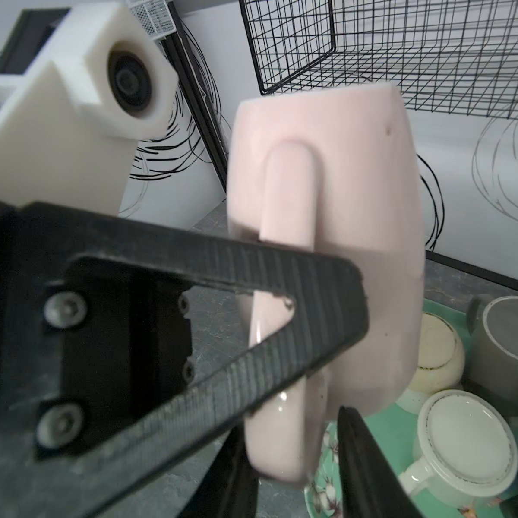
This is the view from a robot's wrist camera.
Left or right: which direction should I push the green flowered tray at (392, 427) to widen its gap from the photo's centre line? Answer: Right.
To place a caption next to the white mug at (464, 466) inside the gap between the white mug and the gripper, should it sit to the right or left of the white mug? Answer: Left.
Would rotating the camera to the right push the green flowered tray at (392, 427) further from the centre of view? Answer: No.
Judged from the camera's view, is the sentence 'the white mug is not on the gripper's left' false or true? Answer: True.
